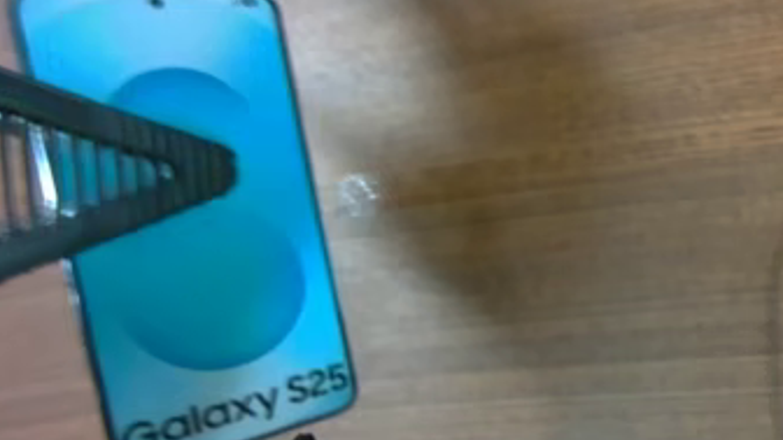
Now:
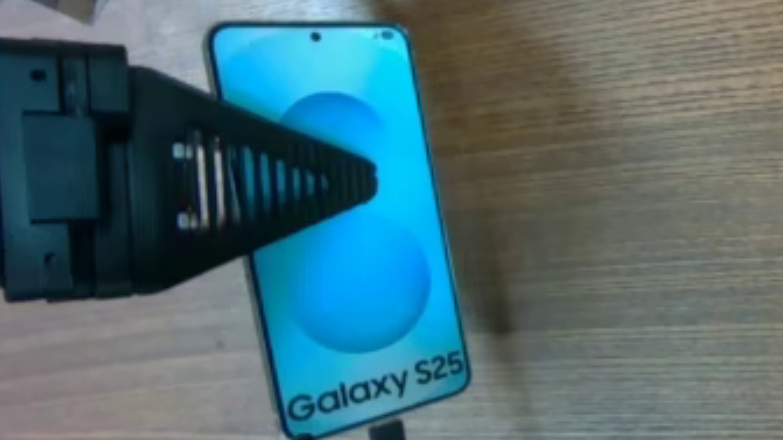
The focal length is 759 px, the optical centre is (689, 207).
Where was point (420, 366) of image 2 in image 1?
moved
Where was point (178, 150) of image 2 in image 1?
moved
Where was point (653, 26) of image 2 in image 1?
[621, 80]
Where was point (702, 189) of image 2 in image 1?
[669, 232]
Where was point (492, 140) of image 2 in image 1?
[470, 189]
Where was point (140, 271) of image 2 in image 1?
moved
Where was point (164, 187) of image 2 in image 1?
moved
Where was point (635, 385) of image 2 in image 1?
[609, 420]
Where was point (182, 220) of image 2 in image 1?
moved
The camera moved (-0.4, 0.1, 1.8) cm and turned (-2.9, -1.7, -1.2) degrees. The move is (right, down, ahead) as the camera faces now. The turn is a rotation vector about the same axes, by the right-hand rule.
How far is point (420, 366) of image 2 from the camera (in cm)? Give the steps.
Same point in image 1: it moved, so can't triangulate
Depth by eye ≈ 28.1 cm
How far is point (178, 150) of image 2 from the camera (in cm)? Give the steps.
Same point in image 1: it moved, so can't triangulate
Depth by eye ≈ 22.9 cm
